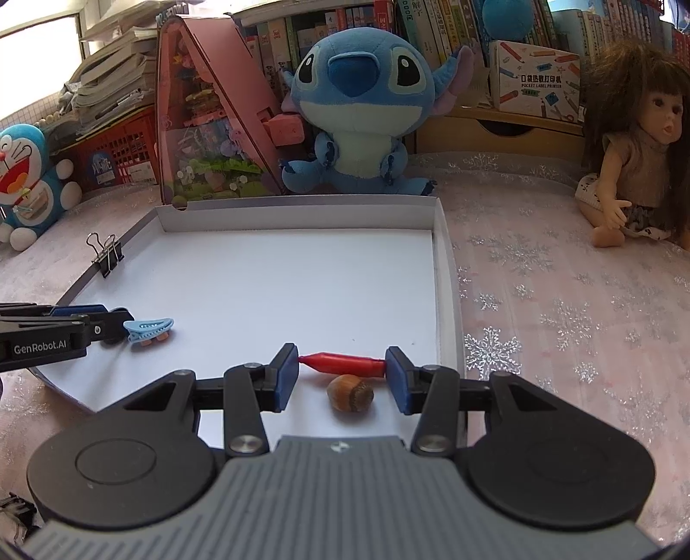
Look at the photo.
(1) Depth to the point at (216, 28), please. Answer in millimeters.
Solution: 275mm
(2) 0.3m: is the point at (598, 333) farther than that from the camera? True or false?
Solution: false
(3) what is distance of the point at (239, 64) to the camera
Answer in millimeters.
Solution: 312mm
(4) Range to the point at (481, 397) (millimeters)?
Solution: 82mm
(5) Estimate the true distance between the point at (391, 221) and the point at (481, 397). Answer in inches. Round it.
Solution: 8in
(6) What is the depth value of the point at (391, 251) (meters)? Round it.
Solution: 0.26m
